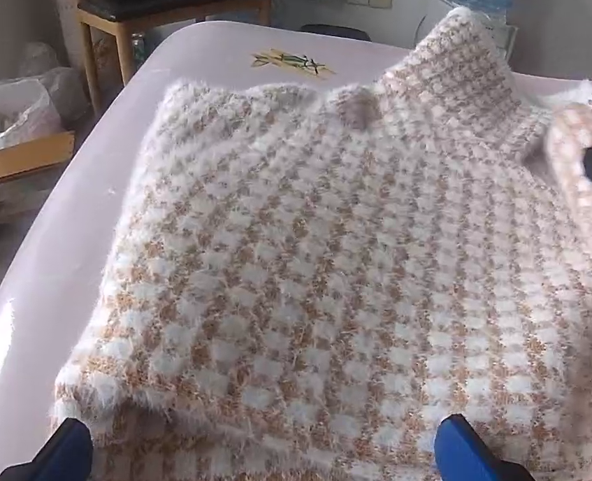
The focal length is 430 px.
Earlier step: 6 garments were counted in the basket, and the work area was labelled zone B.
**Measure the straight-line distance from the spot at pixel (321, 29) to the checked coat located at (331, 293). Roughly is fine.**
The distance is about 55 in.

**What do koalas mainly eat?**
Koalas mainly eat eucalyptus leaves.

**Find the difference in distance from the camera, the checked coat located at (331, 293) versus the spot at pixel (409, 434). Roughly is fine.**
By about 1 in.

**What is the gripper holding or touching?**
Nothing clearly visible

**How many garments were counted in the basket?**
6 garments were counted in the basket.

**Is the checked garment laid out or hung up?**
Laid out

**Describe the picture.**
A fuzzy white and tan checked garment lies on a pale pink surface, with blue gripper tips at the bottom edge and some furniture and bags in the background.

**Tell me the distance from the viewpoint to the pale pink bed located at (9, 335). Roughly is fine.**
Somewhere near 6 in.

